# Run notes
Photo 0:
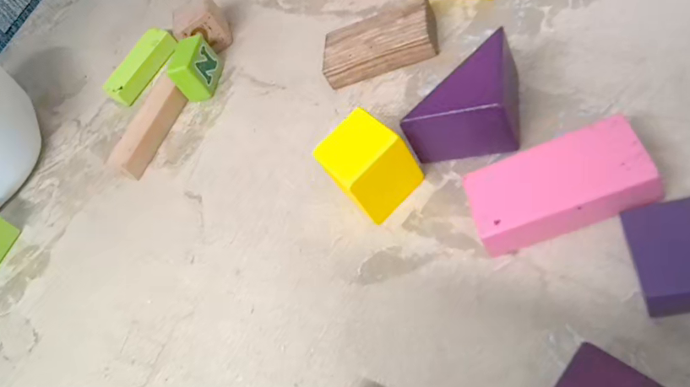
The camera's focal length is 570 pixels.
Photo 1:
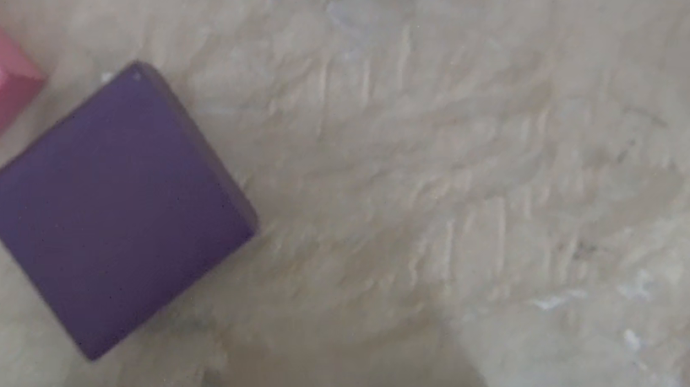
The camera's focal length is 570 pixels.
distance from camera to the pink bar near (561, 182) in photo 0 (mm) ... 202
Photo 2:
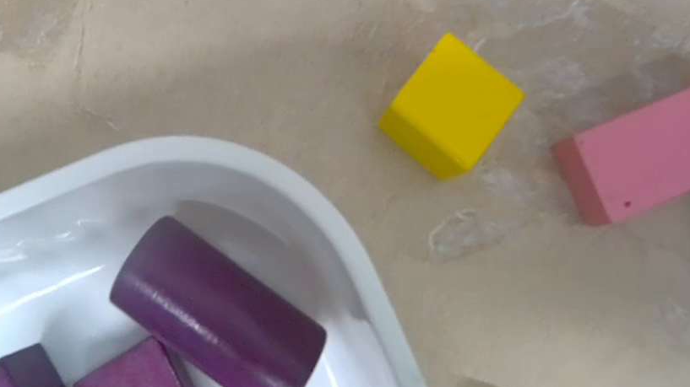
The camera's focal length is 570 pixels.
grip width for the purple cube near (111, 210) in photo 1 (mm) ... 32
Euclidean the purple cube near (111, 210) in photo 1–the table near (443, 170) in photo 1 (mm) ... 55
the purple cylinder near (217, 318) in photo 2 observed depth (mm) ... 166
